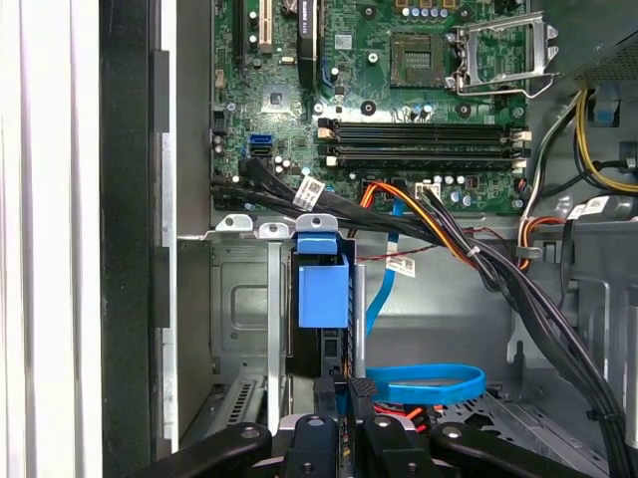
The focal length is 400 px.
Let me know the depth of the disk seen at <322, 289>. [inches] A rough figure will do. Approximately 7 in.
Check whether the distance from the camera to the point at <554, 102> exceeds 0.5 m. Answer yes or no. No.
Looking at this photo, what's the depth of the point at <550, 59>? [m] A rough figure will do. Approximately 0.28 m.
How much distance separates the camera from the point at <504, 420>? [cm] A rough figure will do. Approximately 28 cm.
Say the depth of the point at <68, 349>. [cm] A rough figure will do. Approximately 32 cm.
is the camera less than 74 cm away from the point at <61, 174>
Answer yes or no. Yes.
